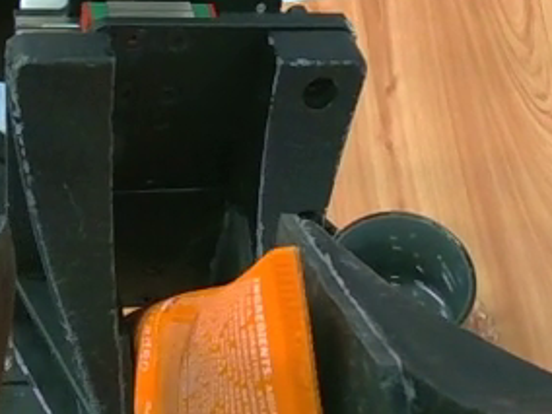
The distance from the camera to the spot at pixel (376, 407) is 3.3 in.
Measured from the camera, the closer of the spot at pixel (179, 76) and the spot at pixel (310, 403) is the spot at pixel (310, 403).
In this photo, of the spot at pixel (302, 263) and the spot at pixel (512, 175), the more distant one is the spot at pixel (512, 175).
The camera's distance to the spot at pixel (413, 49) comes out to 28.5 in.
The spot at pixel (545, 216) lies at roughly 25.0 in from the camera.
